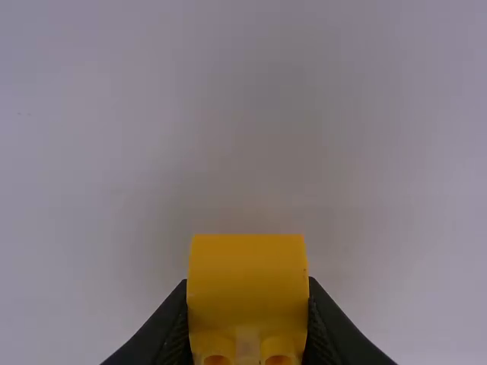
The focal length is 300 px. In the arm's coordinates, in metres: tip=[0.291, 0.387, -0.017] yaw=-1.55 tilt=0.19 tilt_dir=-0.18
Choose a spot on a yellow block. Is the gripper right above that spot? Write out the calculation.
Yellow block: at (246, 277)
Spot straight below the gripper: (246, 295)
Error right in the picture ≈ -0.001 m
Error up in the picture ≈ 0.015 m
Picture right, in the arm's axes = (cos(yaw), sin(yaw)) = (cos(-1.55), sin(-1.55)) = (0.021, -1.000)
Picture up, in the arm's axes = (-sin(yaw), cos(yaw)) = (1.000, 0.021)
Move = error right · picture right + error up · picture up = -0.001 · (0.021, -1.000) + 0.015 · (1.000, 0.021) = (0.015, 0.001) m
New position = tip + move = (0.291, 0.387) + (0.015, 0.001) = (0.306, 0.388) m
Distance to move = √(0.015² + 0.001²) = 0.015 m
Lined up (within 0.02 m)? 0.015 < 0.02, so yes
